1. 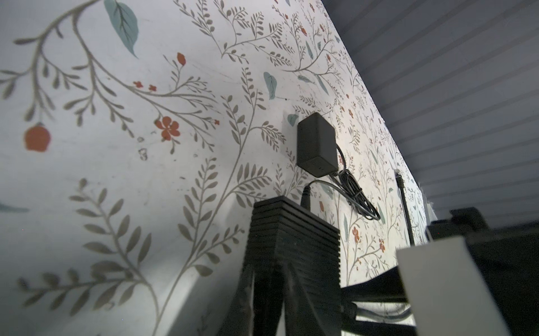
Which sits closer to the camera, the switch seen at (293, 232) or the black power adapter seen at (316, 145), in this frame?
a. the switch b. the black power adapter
a
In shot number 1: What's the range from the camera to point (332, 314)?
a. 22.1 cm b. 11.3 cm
b
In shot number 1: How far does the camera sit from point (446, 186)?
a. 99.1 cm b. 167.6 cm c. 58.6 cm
c
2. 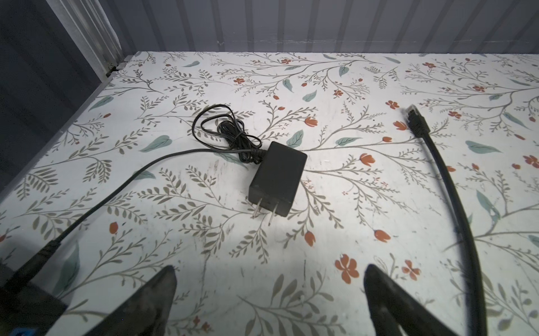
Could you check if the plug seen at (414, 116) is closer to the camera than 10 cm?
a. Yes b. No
b
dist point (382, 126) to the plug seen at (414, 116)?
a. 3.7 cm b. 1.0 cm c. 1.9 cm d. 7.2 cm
a
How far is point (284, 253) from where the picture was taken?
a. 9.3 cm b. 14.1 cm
b
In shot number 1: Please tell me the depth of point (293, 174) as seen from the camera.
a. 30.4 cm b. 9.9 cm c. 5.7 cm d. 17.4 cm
d
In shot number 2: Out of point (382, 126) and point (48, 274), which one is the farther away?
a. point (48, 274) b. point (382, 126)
b
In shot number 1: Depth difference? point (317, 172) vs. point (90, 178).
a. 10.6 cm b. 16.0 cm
a
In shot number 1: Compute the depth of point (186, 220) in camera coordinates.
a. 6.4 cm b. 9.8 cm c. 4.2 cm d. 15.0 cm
b
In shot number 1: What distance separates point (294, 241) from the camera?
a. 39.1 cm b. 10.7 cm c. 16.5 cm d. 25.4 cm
b
